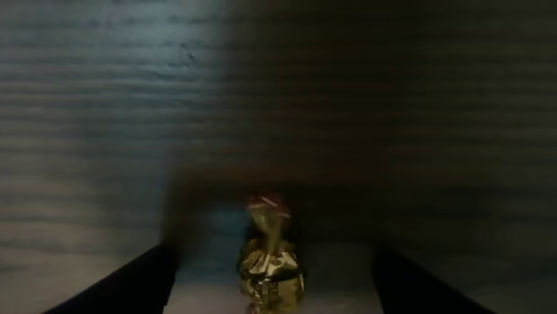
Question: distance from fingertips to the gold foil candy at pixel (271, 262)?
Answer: Looks like 0.7in.

